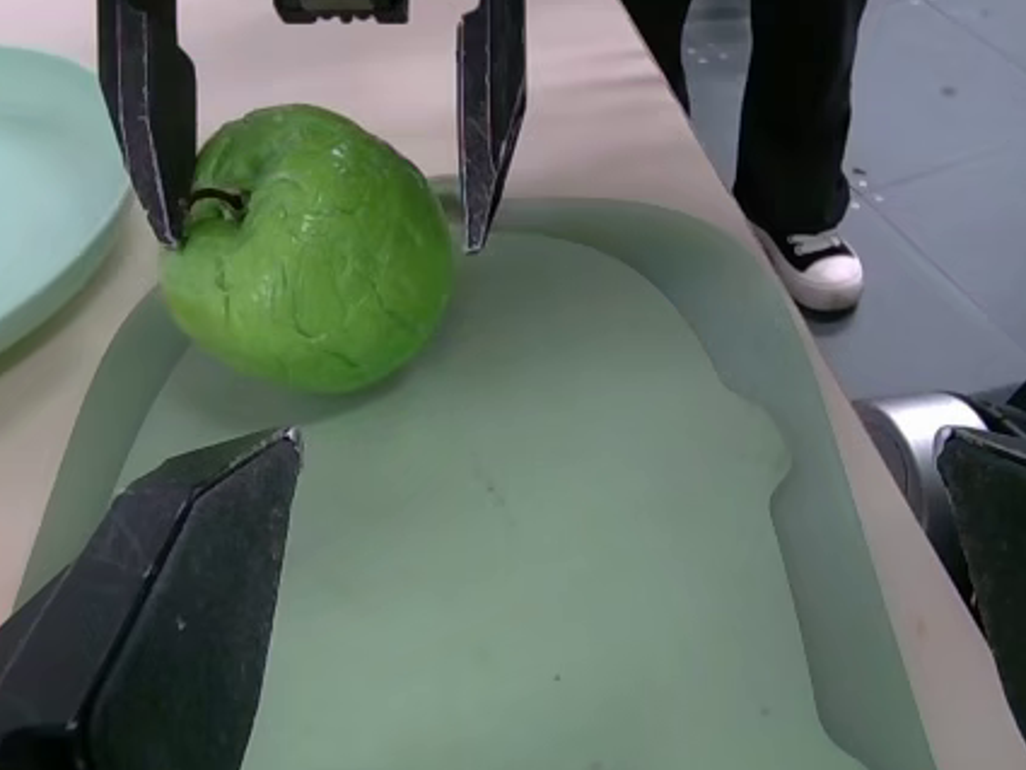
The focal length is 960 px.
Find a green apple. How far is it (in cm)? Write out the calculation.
Location: (315, 288)
Opposite edges: (193, 210), (446, 296)
Span in pixels = sqrt((446 - 193)**2 + (296 - 210)**2) = 267 px
Actual span ~ 6.6 cm
Distance from the camera = focal length * actual span / span in pixels = 960 * 6.6 / 267 = 23.7 cm
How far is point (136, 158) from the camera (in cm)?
22.2
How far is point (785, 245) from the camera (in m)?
1.19
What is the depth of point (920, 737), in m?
0.20
